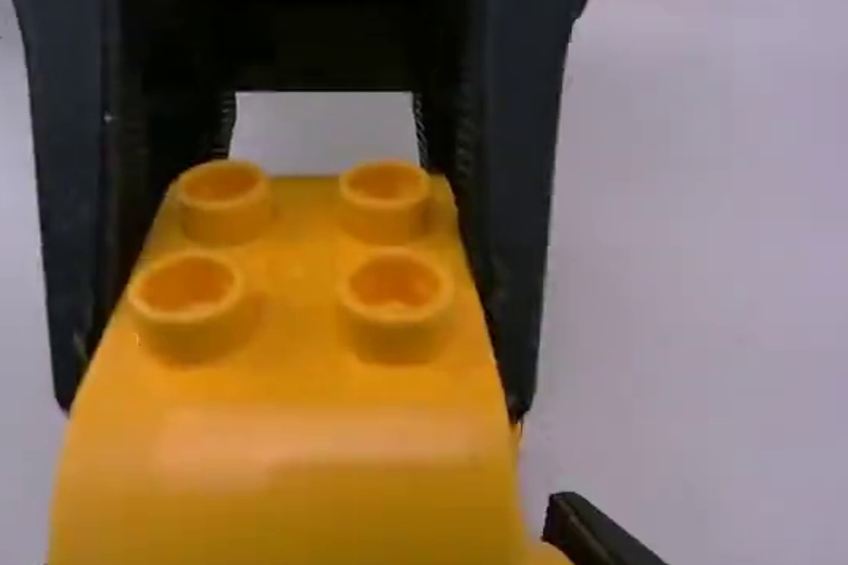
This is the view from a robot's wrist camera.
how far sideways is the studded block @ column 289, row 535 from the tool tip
left by 0.2 inches
